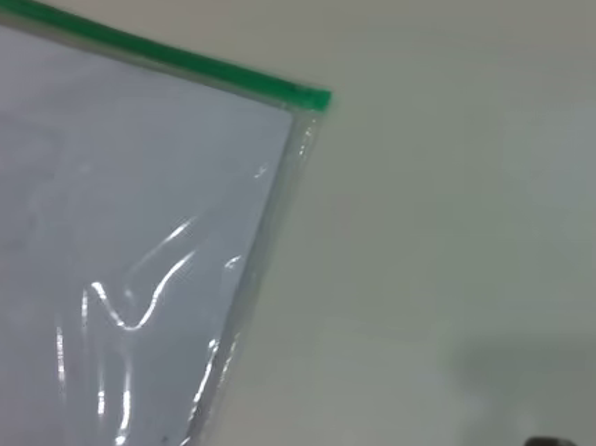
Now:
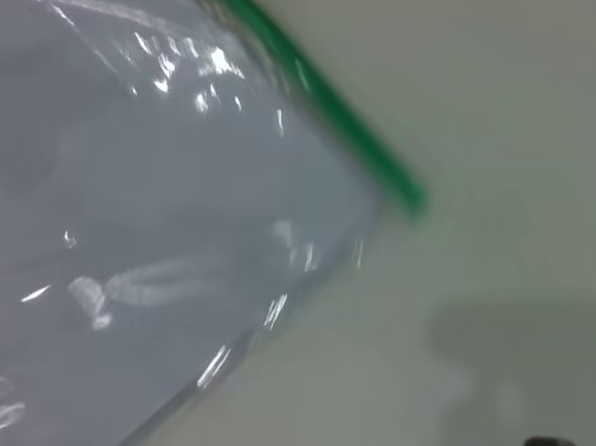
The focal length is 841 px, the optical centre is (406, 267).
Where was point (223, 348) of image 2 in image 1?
[132, 365]
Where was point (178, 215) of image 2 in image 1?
[66, 261]
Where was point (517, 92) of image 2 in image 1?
[336, 85]
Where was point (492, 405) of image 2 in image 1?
[377, 354]
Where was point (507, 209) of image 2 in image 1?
[351, 186]
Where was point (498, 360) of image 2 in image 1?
[373, 316]
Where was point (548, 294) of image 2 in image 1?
[402, 249]
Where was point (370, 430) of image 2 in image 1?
[277, 402]
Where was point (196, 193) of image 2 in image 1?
[77, 238]
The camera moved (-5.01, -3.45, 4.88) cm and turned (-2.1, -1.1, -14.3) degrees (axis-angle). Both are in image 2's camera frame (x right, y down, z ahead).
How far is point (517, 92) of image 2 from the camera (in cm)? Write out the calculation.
In image 1: (336, 85)
Lens distortion: small
Corrected for the turn = (336, 85) rotated by (2.1, 1.1, 14.3) degrees = (403, 43)
Shift in x = 403 - 517 = -114 px
Pixels from centre = 403 - 406 = -3 px
Depth = (focal length * move right - pixels from centre * move ahead) / shift = (841 * (-5.01) - (-3) * 4.88) / (-114) = (-4213.41 - (-14.64)) / (-114) = -4198.77 / (-114) = 36.8 cm
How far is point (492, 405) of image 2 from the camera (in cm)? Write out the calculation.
In image 1: (377, 354)
Lens distortion: small
Corrected for the turn = (377, 354) rotated by (2.1, 1.1, 14.3) degrees = (376, 315)
Shift in x = 376 - 492 = -116 px
Pixels from centre = 376 - 406 = -30 px
Depth = (focal length * move right - pixels from centre * move ahead) / shift = (841 * (-5.01) - (-30) * 4.88) / (-116) = (-4213.41 - (-146.4)) / (-116) = -4067.01 / (-116) = 35.1 cm
